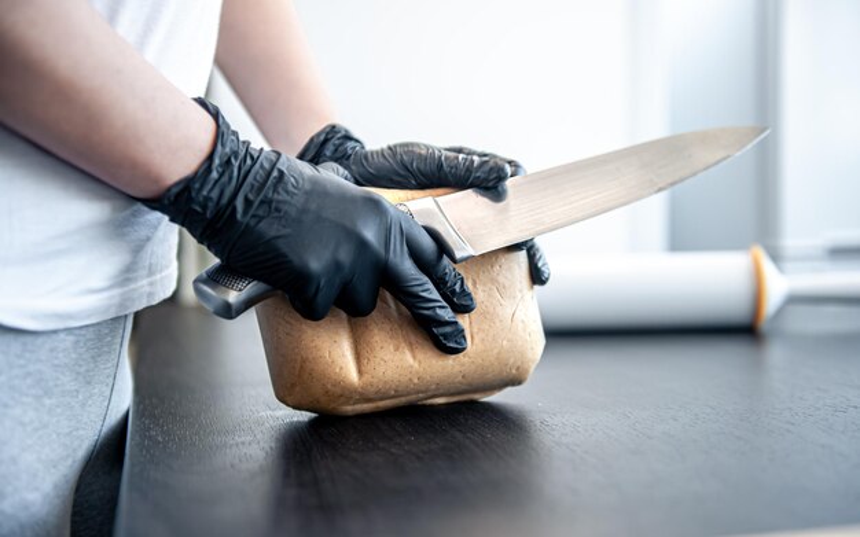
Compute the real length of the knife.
34.0 cm.
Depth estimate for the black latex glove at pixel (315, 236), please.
63.0 cm.
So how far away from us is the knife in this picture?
68.2 cm.
